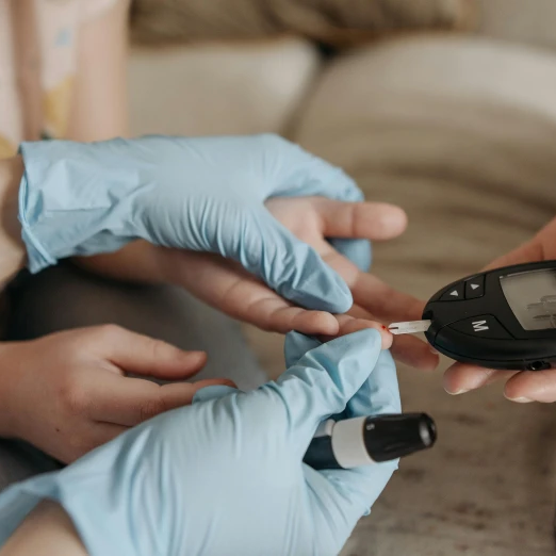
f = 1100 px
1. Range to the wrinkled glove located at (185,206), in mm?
513 millimetres
